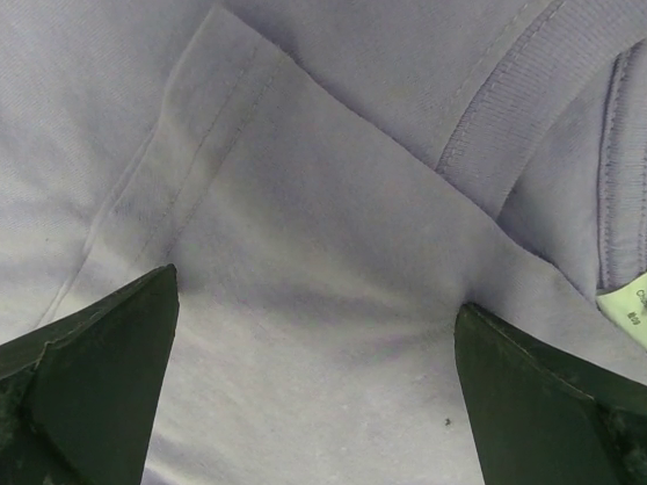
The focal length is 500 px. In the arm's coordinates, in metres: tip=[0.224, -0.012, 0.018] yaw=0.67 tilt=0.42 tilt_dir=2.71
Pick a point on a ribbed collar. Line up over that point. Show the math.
Ribbed collar: pixel (546, 79)
Spot straight below the gripper: (318, 293)
Offset right in the image ~ 0.054 m
Offset up in the image ~ 0.067 m
Image right, in the arm's axes = (cos(yaw), sin(yaw)) = (cos(0.67), sin(0.67)) = (0.784, 0.621)
Image up, in the arm's axes = (-sin(yaw), cos(yaw)) = (-0.621, 0.784)
Move = offset right * image right + offset up * image up = 0.054 * (0.784, 0.621) + 0.067 * (-0.621, 0.784) = (0.001, 0.086) m
Target = tip + move = (0.224, -0.012) + (0.001, 0.086) = (0.225, 0.074) m
Distance to move = sqrt(0.001**2 + 0.086**2) = 0.086 m
Lined up before moving (within 0.02 m)? 0.086 >= 0.02, so no
